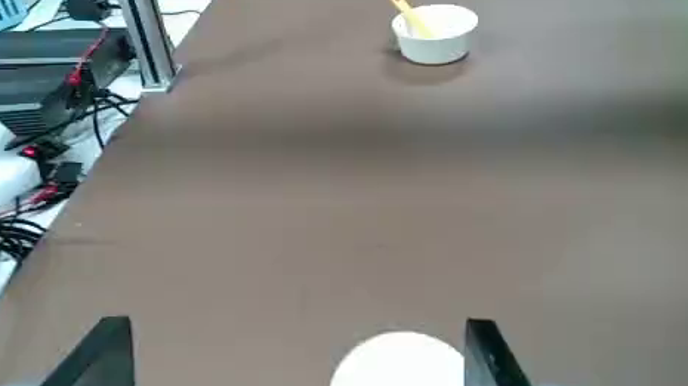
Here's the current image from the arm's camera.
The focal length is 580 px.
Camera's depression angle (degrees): 40 degrees
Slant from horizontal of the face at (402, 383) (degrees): 2 degrees
